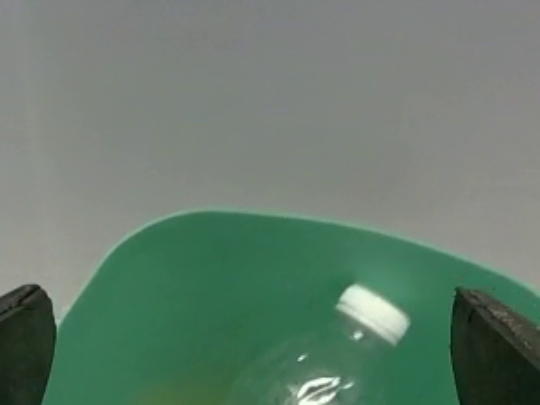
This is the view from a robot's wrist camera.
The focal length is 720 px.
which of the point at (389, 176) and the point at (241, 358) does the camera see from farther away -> the point at (389, 176)
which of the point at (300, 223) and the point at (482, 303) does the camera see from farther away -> the point at (300, 223)
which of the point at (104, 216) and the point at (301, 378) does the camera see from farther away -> the point at (104, 216)
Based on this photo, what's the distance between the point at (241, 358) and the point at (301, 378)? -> about 2.5 inches
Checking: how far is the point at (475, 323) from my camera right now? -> about 5.1 inches
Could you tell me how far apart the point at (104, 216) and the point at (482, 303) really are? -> about 14.6 inches
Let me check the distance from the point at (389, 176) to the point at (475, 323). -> about 13.2 inches
